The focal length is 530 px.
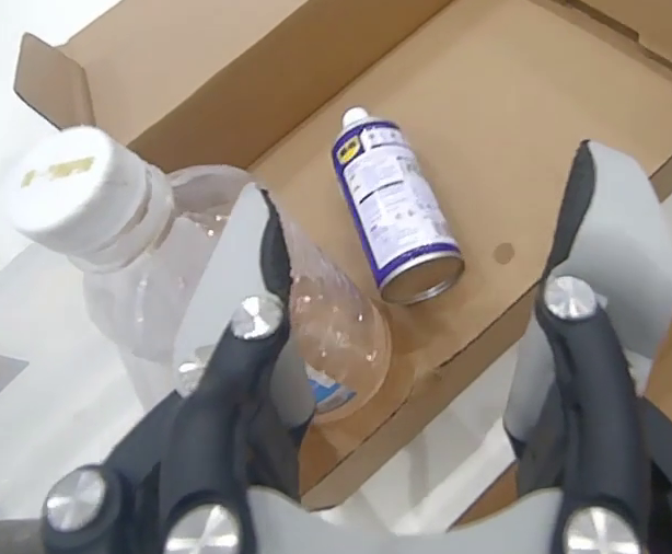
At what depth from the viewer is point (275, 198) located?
13.34 inches

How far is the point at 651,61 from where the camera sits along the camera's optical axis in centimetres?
26.7

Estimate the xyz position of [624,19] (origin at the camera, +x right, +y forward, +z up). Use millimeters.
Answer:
(169, 269, 149)

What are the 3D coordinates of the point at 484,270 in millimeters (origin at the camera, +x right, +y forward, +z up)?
(78, 270, 2)

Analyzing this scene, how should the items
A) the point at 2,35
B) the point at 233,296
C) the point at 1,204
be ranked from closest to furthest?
the point at 233,296 → the point at 1,204 → the point at 2,35

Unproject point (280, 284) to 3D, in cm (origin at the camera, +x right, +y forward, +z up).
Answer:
(-1.0, 10.4, -0.1)

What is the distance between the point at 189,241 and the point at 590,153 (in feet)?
0.342

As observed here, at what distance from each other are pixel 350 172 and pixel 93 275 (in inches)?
5.95

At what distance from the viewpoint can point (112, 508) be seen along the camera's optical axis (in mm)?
77

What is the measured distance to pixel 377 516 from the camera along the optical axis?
0.251 meters

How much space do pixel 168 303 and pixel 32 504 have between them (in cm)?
24.7

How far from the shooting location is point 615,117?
26.6 cm

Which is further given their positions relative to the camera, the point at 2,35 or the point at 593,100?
the point at 2,35

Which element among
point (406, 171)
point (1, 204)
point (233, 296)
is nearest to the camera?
point (233, 296)

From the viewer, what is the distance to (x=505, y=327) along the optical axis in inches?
8.16

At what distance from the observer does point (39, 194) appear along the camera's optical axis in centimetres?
12.9

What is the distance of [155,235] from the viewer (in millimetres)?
142

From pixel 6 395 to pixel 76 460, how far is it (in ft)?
0.179

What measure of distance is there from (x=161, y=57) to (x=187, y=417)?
1.144 feet

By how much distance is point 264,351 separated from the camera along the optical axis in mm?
88

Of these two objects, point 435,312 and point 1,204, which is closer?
point 435,312

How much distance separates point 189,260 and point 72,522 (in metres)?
0.082

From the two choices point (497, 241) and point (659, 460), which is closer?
point (659, 460)
